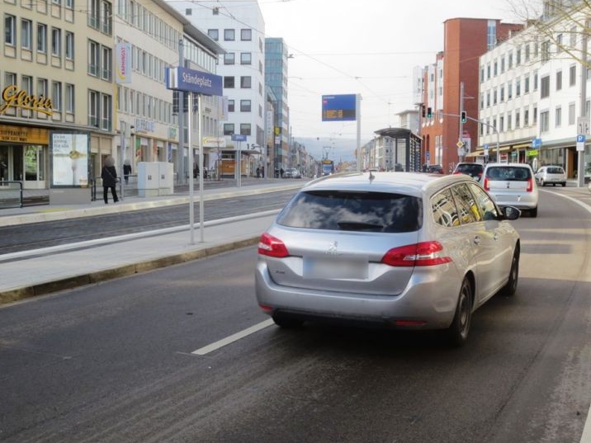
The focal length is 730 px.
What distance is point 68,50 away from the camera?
4808 cm

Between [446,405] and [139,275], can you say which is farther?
[139,275]

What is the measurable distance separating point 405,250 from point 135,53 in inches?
2232

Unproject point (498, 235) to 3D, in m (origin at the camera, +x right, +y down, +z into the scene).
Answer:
(2.18, 0.15, 7.84)

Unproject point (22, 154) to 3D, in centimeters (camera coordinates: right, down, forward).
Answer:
(-1652, -405, 4416)

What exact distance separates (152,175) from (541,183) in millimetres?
29429

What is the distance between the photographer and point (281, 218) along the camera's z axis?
259 inches

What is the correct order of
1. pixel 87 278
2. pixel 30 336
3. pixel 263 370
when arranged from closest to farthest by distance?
1. pixel 263 370
2. pixel 30 336
3. pixel 87 278

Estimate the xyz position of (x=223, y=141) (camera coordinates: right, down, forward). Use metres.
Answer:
(-5.77, -6.40, 58.39)

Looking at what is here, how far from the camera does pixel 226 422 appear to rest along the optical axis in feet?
14.5

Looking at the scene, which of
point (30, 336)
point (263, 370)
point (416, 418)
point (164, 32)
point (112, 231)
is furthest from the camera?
point (164, 32)

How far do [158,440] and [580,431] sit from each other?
2.48 m

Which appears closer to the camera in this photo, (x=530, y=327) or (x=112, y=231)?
(x=530, y=327)

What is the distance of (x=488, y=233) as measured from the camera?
7427mm

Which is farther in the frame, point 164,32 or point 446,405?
point 164,32

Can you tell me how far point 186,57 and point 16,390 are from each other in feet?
228

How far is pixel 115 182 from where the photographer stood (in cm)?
2965

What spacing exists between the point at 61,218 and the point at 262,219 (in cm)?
700

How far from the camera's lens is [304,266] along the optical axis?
19.9 ft

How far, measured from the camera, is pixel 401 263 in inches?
226

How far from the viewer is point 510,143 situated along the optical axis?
7689 cm

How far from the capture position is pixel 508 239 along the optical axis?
27.3 feet

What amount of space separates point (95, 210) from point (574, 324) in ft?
67.7
